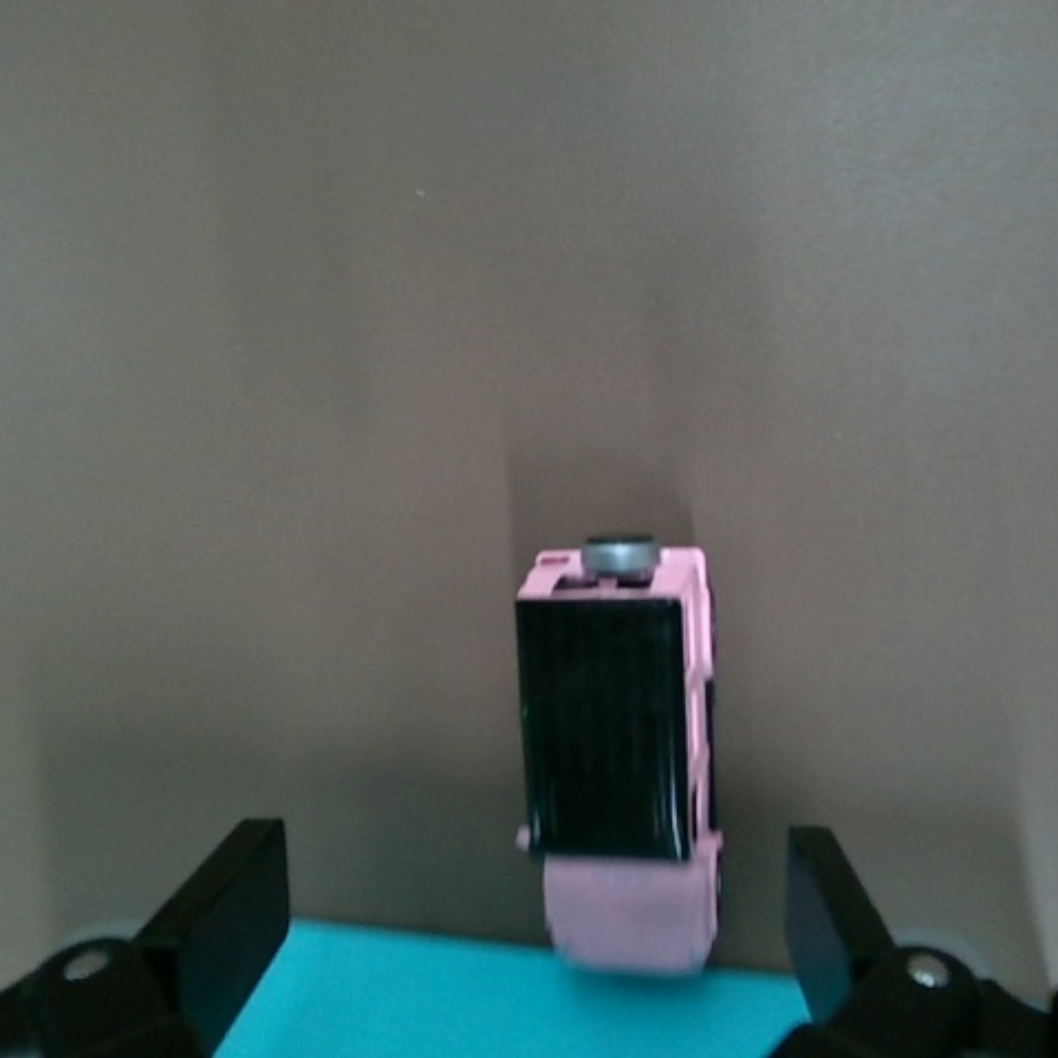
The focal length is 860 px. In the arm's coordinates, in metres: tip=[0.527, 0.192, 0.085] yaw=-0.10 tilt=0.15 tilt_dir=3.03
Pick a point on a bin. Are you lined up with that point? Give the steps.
Bin: pixel (439, 995)
Spot straight below the gripper: (565, 796)
Error right in the image ~ -0.041 m
Error up in the image ~ -0.071 m
Image right, in the arm's axes = (cos(yaw), sin(yaw)) = (cos(-0.10), sin(-0.10)) = (0.995, -0.100)
Image up, in the arm's axes = (-sin(yaw), cos(yaw)) = (0.100, 0.995)
Move = error right * image right + error up * image up = -0.041 * (0.995, -0.100) + (-0.071) * (0.100, 0.995) = (-0.048, -0.067) m
Goal = tip + move = (0.527, 0.192) + (-0.048, -0.067) = (0.479, 0.125) m
Distance to move = sqrt((-0.048)**2 + (-0.067)**2) = 0.082 m
Lined up (within 0.02 m)? 0.082 >= 0.02, so no
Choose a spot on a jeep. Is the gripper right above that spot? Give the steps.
Jeep: pixel (618, 750)
Spot straight below the gripper: (565, 796)
Error right in the image ~ 0.012 m
Error up in the image ~ 0.011 m
Image right, in the arm's axes = (cos(yaw), sin(yaw)) = (cos(-0.10), sin(-0.10)) = (0.995, -0.100)
Image up, in the arm's axes = (-sin(yaw), cos(yaw)) = (0.100, 0.995)
Move = error right * image right + error up * image up = 0.012 * (0.995, -0.100) + 0.011 * (0.100, 0.995) = (0.013, 0.010) m
Goal = tip + move = (0.527, 0.192) + (0.013, 0.010) = (0.540, 0.202) m
Distance to move = sqrt(0.013**2 + 0.010**2) = 0.016 m
Lined up (within 0.02 m)? 0.016 < 0.02, so yes
